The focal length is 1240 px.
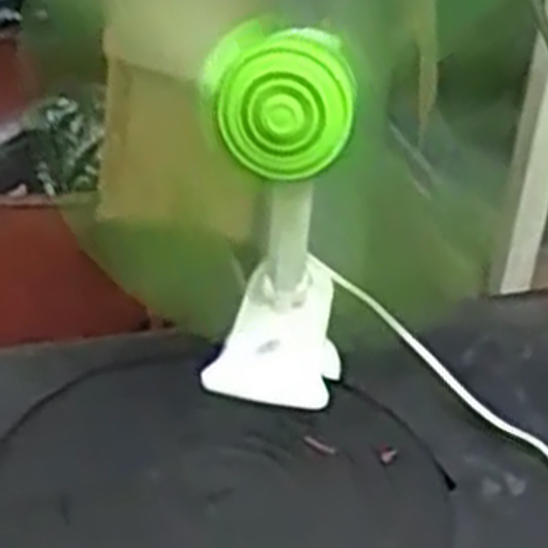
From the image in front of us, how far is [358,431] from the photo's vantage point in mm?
792

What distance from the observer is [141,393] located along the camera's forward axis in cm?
81.5

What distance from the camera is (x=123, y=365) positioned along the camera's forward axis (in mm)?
836

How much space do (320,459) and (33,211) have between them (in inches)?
30.36

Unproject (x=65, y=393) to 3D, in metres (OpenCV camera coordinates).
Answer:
(-0.136, 0.078, 0.808)

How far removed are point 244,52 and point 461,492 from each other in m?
0.317

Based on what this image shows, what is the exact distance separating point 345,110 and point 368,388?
0.248 meters

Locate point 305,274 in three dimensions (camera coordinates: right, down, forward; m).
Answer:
(0.021, 0.000, 0.848)

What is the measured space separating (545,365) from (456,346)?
7.7 centimetres

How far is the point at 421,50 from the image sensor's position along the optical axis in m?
1.391

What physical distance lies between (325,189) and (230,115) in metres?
0.947

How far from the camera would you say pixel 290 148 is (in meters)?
0.712

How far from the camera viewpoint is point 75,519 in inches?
28.33

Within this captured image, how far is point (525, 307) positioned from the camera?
1027 mm

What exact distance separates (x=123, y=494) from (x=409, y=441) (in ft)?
0.609

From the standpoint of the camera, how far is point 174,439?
77.7 centimetres

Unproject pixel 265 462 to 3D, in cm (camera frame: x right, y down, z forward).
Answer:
(-0.5, 11.7, 76.6)

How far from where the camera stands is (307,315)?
88.1cm
